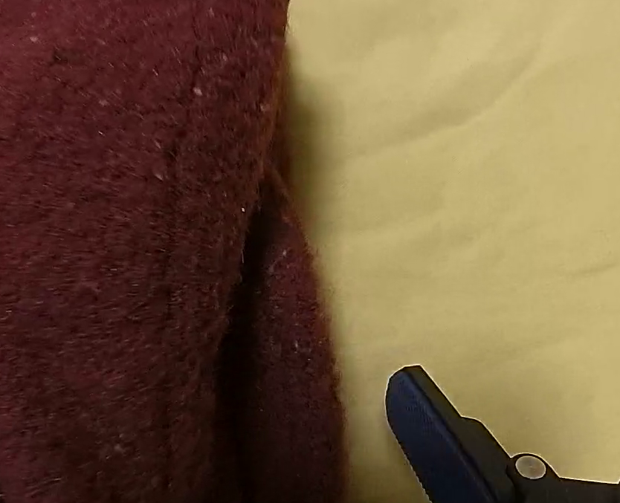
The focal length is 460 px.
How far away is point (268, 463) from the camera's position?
0.111m

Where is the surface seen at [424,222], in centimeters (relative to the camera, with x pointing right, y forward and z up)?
(3.6, 14.1, 0.9)

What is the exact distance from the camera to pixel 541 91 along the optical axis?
0.147 metres

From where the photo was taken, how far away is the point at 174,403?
0.285 feet

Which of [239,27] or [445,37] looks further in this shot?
[445,37]

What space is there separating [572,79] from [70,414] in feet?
0.625

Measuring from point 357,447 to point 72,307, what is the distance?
0.296ft

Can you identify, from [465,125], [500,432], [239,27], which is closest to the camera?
[239,27]

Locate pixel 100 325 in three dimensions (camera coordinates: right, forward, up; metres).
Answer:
(-0.041, 0.084, -0.015)

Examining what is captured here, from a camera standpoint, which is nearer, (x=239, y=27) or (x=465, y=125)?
(x=239, y=27)

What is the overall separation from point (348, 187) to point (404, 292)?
0.037 m

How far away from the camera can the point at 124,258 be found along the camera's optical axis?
86mm

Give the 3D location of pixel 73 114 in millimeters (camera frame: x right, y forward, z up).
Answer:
(-52, 91, 31)

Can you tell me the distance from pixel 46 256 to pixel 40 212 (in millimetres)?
10

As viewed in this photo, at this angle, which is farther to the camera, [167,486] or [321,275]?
[321,275]

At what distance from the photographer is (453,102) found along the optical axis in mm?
148

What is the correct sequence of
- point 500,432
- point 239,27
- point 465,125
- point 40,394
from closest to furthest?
point 40,394
point 239,27
point 500,432
point 465,125

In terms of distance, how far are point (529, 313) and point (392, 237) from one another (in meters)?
0.051

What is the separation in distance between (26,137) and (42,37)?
0.114 feet

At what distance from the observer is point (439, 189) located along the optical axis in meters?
0.142

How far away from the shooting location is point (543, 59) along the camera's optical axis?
14.9cm

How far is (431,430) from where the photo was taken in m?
0.094

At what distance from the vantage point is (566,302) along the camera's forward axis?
13.2cm
